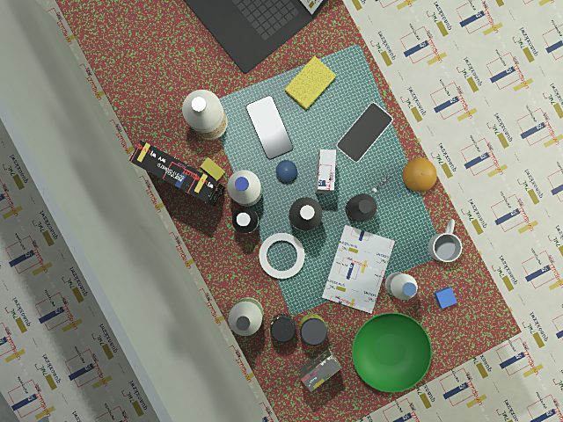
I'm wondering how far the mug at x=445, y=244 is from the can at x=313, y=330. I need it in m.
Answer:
0.40 meters.
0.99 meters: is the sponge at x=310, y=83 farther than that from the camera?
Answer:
Yes.
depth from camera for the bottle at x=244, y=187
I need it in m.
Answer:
2.01 meters.
